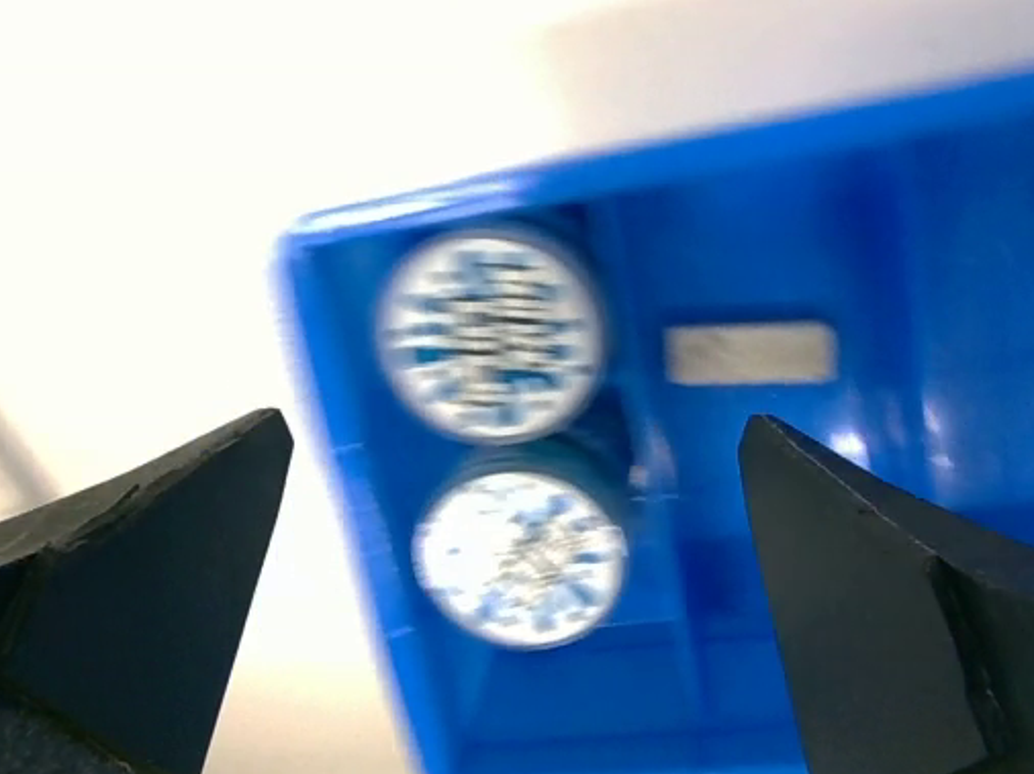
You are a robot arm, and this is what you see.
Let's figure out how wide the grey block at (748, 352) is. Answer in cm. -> 2.2
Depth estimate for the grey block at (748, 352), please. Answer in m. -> 0.278
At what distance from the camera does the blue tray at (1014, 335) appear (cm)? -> 27.3
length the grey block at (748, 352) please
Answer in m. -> 0.058
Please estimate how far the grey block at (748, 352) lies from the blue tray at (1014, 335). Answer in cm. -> 9.1
